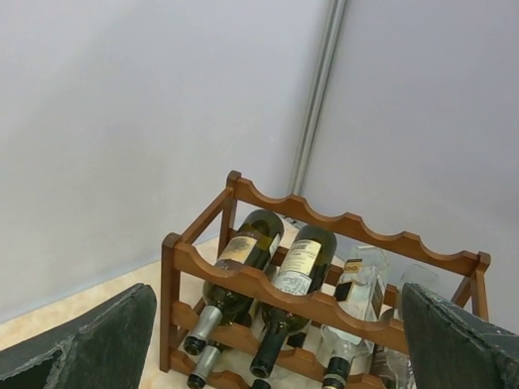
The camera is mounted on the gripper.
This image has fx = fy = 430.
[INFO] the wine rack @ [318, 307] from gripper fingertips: 39 centimeters
